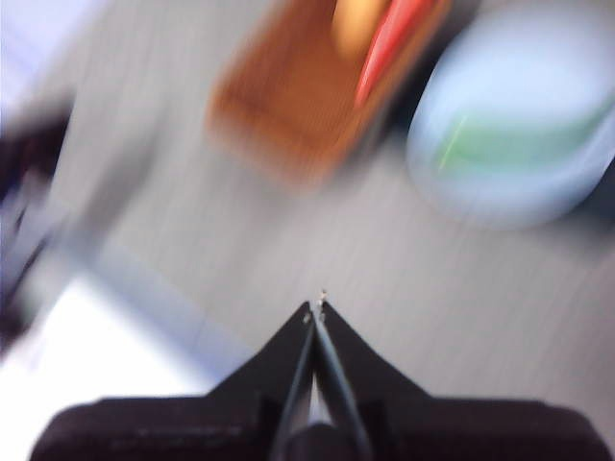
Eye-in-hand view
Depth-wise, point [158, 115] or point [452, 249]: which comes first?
Point [452, 249].
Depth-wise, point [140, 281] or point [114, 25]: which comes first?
Point [140, 281].
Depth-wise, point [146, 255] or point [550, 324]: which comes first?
Point [550, 324].
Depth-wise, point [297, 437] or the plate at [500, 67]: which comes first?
Point [297, 437].
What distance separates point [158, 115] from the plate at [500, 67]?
18.4 inches.
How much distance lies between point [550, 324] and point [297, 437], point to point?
15.2 inches.
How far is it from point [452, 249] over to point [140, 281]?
14.7 inches.
